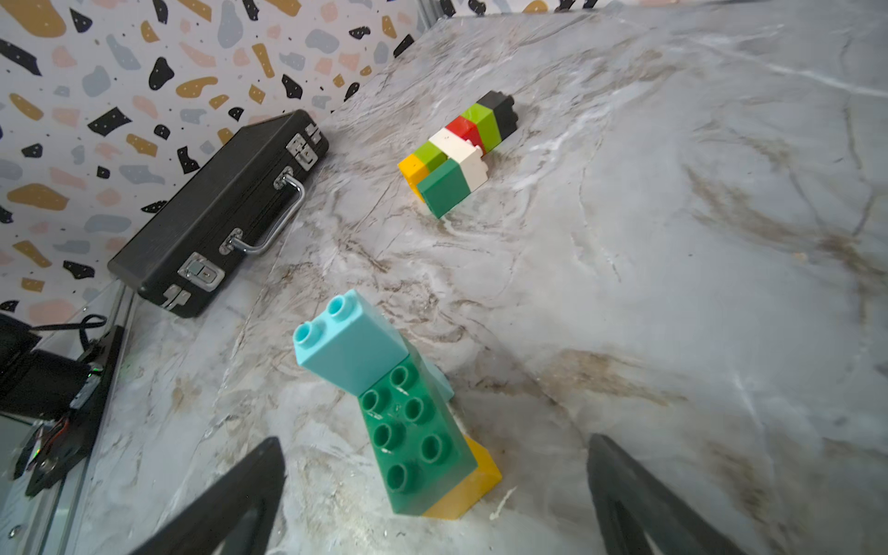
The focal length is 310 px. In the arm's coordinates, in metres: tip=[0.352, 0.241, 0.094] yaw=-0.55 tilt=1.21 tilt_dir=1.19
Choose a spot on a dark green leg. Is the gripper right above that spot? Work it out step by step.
Dark green leg: pixel (444, 185)
Where the gripper would land: (470, 473)
Error right in the image ≈ -0.016 m
Error up in the image ≈ 0.206 m
Image right, in the arm's axes = (cos(yaw), sin(yaw)) = (cos(-0.55), sin(-0.55)) = (0.853, -0.523)
Image up, in the arm's axes = (-sin(yaw), cos(yaw)) = (0.523, 0.853)
Move = error right × image right + error up × image up = -0.016 × (0.853, -0.523) + 0.206 × (0.523, 0.853) = (0.094, 0.184) m
Goal = tip + move = (0.352, 0.241) + (0.094, 0.184) = (0.446, 0.425) m
Length of the move = √(0.094² + 0.184²) = 0.207 m
Lined up (within 0.02 m)? 0.207 ≥ 0.02, so no
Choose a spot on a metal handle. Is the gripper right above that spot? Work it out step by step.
Metal handle: pixel (301, 192)
Where the gripper would land: (470, 473)
Error right in the image ≈ -0.228 m
Error up in the image ≈ 0.327 m
Image right, in the arm's axes = (cos(yaw), sin(yaw)) = (cos(-0.55), sin(-0.55)) = (0.853, -0.523)
Image up, in the arm's axes = (-sin(yaw), cos(yaw)) = (0.523, 0.853)
Move = error right × image right + error up × image up = -0.228 × (0.853, -0.523) + 0.327 × (0.523, 0.853) = (-0.023, 0.398) m
Goal = tip + move = (0.352, 0.241) + (-0.023, 0.398) = (0.329, 0.639) m
Length of the move = √((-0.023)² + 0.398²) = 0.399 m
Lined up (within 0.02 m)? 0.399 ≥ 0.02, so no
